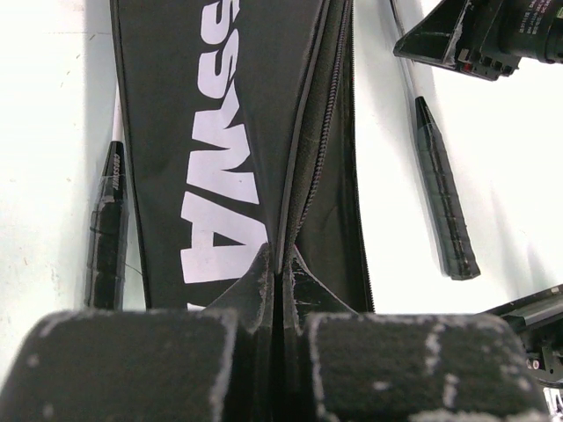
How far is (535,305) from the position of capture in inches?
16.76

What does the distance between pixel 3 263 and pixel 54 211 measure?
0.047 m

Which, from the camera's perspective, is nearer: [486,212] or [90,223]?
[90,223]

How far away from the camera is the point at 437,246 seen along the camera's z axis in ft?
1.234

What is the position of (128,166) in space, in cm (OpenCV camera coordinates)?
(-11.2, -3.4, 24.6)

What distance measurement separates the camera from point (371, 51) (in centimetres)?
36.9

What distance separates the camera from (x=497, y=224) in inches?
16.22

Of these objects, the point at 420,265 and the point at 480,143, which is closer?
the point at 420,265

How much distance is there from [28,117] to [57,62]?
0.156 ft

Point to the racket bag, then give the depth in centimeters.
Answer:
[158,97], 24.5 centimeters

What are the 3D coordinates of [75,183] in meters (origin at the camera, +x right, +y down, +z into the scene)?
(-0.156, -0.023, 0.254)

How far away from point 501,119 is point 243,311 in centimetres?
47.9

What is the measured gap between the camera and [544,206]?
1.464 ft

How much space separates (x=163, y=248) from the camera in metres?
0.229

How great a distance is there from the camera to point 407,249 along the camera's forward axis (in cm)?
36.1

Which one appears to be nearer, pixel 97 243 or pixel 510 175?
pixel 97 243

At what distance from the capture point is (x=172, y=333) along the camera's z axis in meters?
0.033

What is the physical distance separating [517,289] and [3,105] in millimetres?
542
